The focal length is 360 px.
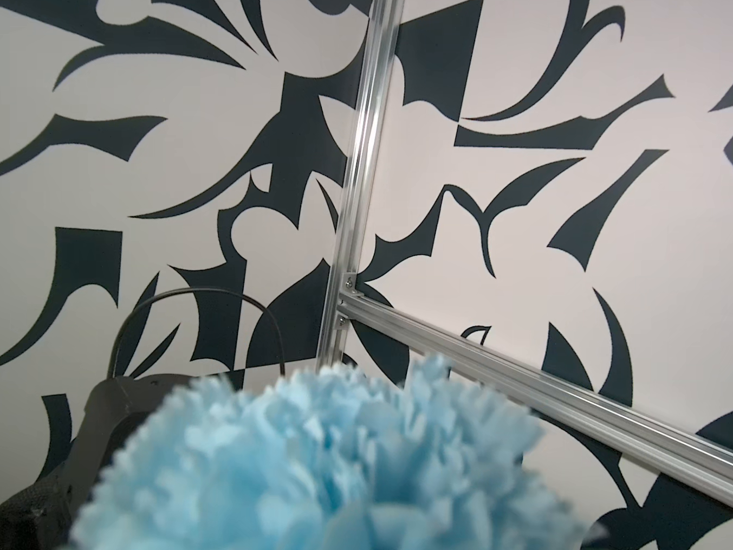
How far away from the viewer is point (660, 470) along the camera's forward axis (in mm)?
294

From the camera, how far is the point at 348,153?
1.877 feet

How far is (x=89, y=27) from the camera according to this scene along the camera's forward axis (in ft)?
1.150

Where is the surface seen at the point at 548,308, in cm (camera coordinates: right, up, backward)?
(19.7, -3.5, -38.8)

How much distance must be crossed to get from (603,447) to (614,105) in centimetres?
30.9

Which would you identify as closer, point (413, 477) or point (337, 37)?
point (413, 477)

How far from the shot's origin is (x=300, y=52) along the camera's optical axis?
48.8 centimetres

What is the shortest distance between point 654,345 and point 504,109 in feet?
0.925

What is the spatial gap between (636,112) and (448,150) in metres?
0.206

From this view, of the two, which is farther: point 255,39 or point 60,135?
point 255,39

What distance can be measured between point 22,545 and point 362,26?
0.610m

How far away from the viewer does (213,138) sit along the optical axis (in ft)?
1.443

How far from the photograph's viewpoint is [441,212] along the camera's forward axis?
19.44 inches

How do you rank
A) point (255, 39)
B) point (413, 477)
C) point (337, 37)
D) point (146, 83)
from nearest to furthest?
1. point (413, 477)
2. point (146, 83)
3. point (255, 39)
4. point (337, 37)

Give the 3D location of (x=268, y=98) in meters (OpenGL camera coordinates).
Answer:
(-0.124, 0.207, -0.472)

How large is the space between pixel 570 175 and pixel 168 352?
502 mm

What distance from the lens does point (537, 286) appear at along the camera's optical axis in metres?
0.397

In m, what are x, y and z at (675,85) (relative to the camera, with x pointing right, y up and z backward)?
(0.267, 0.152, -0.317)

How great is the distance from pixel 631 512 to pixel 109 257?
22.80 inches

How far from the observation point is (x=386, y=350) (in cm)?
55.6

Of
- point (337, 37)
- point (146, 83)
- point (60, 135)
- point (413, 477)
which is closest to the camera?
point (413, 477)

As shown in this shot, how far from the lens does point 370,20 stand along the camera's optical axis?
1.811 ft

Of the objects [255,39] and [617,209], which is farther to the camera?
[255,39]
